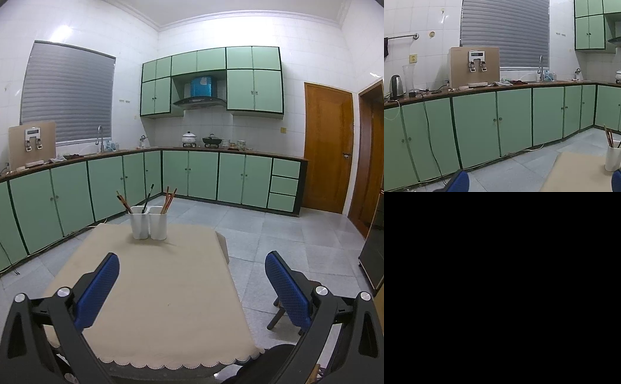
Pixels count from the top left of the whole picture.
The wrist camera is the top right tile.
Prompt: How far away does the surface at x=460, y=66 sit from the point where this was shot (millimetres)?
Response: About 1687 millimetres.

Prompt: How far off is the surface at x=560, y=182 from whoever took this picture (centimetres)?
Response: About 57.8 centimetres.

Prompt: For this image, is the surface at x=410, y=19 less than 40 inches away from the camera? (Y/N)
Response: N.

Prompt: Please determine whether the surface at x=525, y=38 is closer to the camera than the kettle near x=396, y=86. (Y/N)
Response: N.

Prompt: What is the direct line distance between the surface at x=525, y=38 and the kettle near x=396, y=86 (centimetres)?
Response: About 178.1 centimetres.

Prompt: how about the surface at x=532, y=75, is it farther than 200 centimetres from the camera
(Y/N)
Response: Y.

